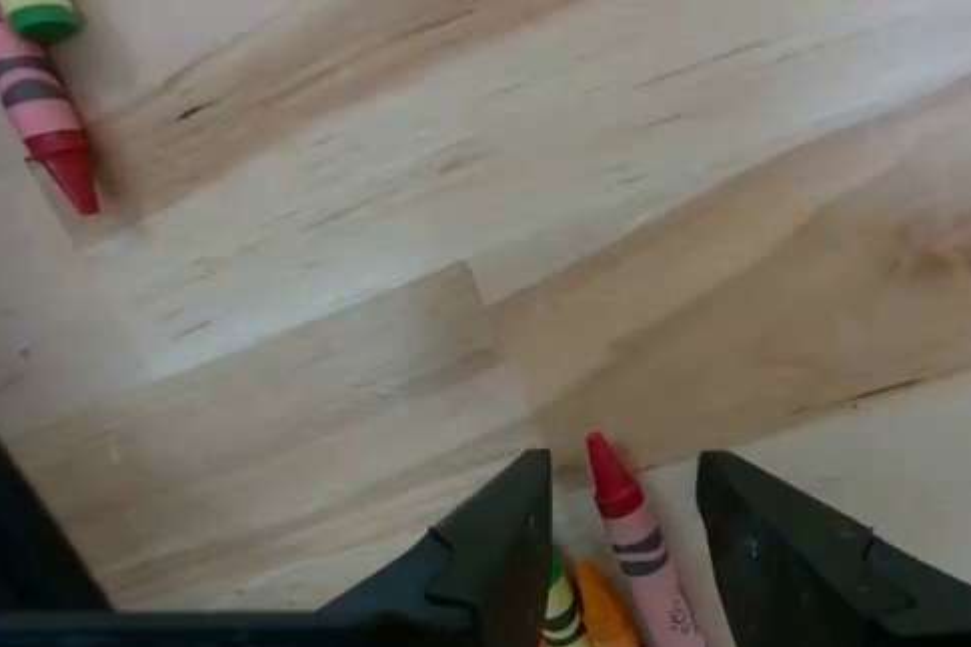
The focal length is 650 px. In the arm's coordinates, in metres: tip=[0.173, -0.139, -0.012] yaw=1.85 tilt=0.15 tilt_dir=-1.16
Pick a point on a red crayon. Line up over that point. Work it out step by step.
Red crayon: at (15, 59)
Where the gripper would land: (634, 479)
Error right in the image: about -0.098 m
Error up in the image: about 0.067 m
Image right, in the arm's axes = (cos(yaw), sin(yaw)) = (cos(1.85), sin(1.85)) = (-0.276, 0.961)
Image up, in the arm's axes = (-sin(yaw), cos(yaw)) = (-0.961, -0.276)
Move = error right * image right + error up * image up = -0.098 * (-0.276, 0.961) + 0.067 * (-0.961, -0.276) = (-0.037, -0.113) m
Goal = tip + move = (0.173, -0.139) + (-0.037, -0.113) = (0.136, -0.252) m
Distance to move = sqrt((-0.037)^2 + (-0.113)^2) = 0.119 m
Lined up to begin with (within 0.02 m)? 0.119 >= 0.02, so no
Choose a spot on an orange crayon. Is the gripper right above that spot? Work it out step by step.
Orange crayon: at (611, 629)
Where the gripper would land: (634, 479)
Error right in the image: about -0.003 m
Error up in the image: about -0.026 m
Image right, in the arm's axes = (cos(yaw), sin(yaw)) = (cos(1.85), sin(1.85)) = (-0.276, 0.961)
Image up, in the arm's axes = (-sin(yaw), cos(yaw)) = (-0.961, -0.276)
Move = error right * image right + error up * image up = -0.003 * (-0.276, 0.961) + (-0.026) * (-0.961, -0.276) = (0.026, 0.004) m
Goal = tip + move = (0.173, -0.139) + (0.026, 0.004) = (0.199, -0.135) m
Distance to move = sqrt(0.026^2 + 0.004^2) = 0.026 m
Lined up (within 0.02 m)? 0.026 >= 0.02, so no
